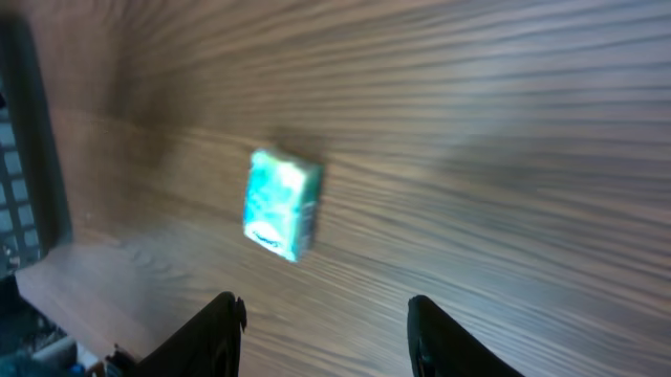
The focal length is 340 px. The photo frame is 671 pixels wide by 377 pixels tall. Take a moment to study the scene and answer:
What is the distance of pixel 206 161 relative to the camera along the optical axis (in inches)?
12.53

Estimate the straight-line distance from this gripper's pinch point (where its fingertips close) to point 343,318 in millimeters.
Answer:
194

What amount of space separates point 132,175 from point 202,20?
205mm

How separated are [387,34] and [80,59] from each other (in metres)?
0.38

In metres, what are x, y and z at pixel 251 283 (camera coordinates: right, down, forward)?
(-0.078, 0.092, 0.324)

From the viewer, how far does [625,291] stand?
173 millimetres

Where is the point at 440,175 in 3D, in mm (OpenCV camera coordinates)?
(66, -7, 209)

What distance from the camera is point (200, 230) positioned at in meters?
0.35

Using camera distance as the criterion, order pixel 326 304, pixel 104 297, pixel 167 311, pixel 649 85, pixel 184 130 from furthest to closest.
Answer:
pixel 104 297 > pixel 167 311 > pixel 184 130 > pixel 326 304 > pixel 649 85

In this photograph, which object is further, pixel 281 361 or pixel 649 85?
pixel 281 361

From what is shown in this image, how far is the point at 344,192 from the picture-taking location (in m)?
0.25

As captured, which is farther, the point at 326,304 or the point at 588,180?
the point at 326,304

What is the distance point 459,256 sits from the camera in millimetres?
214

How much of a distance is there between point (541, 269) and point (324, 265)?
5.89 inches

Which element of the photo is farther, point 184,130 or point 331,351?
point 184,130

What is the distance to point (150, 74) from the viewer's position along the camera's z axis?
332mm

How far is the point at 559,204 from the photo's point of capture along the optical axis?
7.09 inches

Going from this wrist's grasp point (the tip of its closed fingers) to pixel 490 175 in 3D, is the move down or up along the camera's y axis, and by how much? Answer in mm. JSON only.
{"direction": "up", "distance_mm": 42}

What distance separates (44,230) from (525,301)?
589mm

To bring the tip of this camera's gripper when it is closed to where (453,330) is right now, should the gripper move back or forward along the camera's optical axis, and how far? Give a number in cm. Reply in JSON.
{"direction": "back", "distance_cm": 2.4}

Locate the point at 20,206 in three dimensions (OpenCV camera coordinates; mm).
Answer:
(-413, 26, 446)

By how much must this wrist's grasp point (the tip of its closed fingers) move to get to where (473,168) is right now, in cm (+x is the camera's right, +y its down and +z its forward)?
(8.3, -4.6, 10.4)

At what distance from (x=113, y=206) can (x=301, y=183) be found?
0.32 metres

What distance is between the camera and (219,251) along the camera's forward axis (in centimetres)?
33.7

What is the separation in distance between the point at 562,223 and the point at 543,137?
0.05m

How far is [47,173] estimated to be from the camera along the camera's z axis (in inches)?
18.58

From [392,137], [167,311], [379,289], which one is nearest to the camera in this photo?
[392,137]
